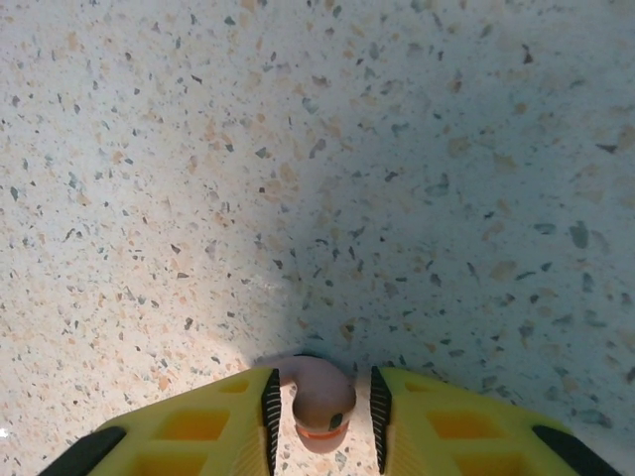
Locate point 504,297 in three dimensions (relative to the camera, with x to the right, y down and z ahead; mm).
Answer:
(38, 11, 79)

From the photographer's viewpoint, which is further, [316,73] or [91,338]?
[91,338]

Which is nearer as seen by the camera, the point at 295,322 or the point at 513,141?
the point at 513,141

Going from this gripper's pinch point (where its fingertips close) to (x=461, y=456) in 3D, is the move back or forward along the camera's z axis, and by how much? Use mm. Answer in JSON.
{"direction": "back", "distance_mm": 37}

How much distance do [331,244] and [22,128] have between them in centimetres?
10.2

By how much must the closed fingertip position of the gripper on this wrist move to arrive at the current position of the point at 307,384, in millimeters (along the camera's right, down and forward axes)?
(-4, -2, -4)

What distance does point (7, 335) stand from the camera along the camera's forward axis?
0.463ft

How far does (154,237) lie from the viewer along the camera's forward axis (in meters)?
0.107

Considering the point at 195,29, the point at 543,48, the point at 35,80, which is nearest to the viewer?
the point at 543,48

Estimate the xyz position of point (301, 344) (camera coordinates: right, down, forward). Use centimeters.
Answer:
(-0.5, 2.6, 9.8)

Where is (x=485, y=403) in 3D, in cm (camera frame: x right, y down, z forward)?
(3.0, 2.9, 6.9)

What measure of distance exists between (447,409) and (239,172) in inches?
2.66

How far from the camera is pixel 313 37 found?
8.1 centimetres

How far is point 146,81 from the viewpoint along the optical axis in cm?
9.7

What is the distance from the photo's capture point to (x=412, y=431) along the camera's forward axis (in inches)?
2.37

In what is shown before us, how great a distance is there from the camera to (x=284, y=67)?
0.276 feet

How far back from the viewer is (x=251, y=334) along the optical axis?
0.338ft

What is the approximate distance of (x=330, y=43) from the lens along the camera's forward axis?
8.0 cm

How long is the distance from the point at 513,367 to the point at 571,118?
1.98 inches

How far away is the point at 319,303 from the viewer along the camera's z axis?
94 mm

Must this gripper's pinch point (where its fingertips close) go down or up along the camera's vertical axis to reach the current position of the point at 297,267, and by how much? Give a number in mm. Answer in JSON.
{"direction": "up", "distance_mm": 29}

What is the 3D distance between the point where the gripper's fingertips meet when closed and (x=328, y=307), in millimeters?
19

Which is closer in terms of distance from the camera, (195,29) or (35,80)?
(195,29)

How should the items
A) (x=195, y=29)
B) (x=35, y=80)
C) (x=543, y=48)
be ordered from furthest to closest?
(x=35, y=80), (x=195, y=29), (x=543, y=48)

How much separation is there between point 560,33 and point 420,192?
1.42 inches

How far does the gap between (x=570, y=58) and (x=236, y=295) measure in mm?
87

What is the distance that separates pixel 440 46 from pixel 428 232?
1.42 inches
